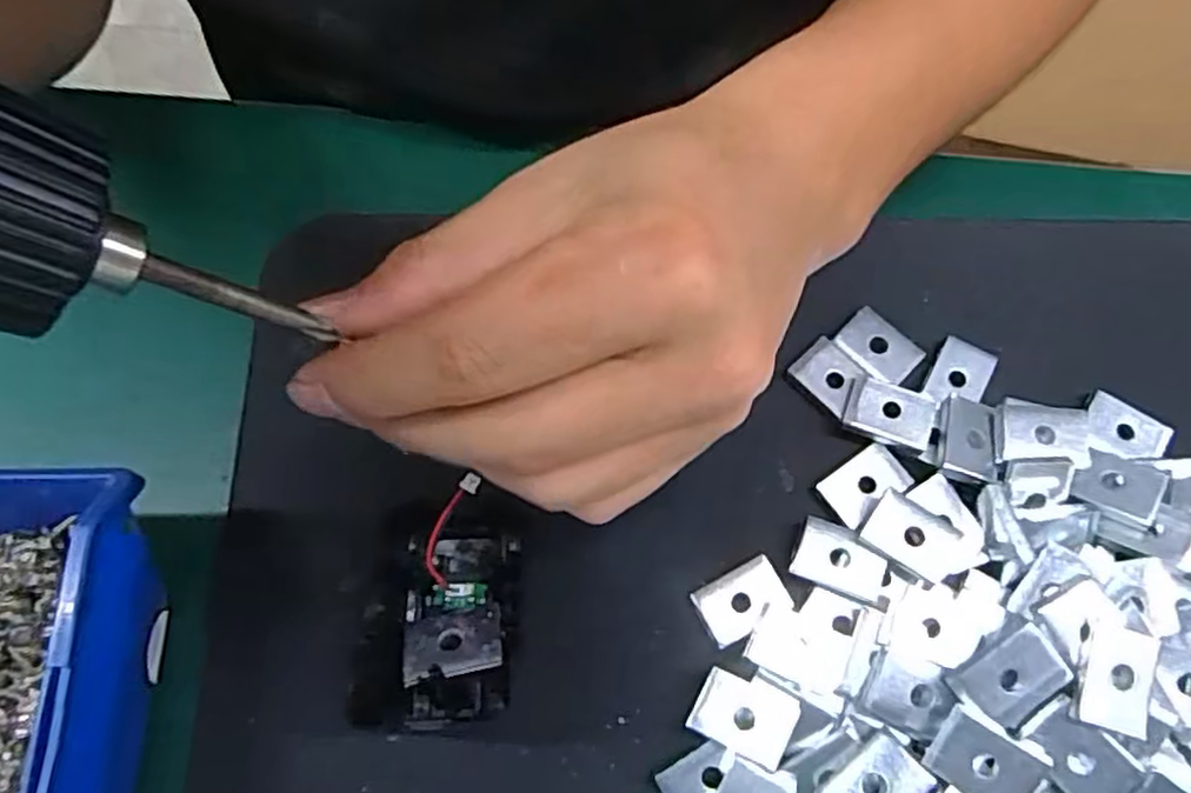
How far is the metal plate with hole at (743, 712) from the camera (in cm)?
22.9
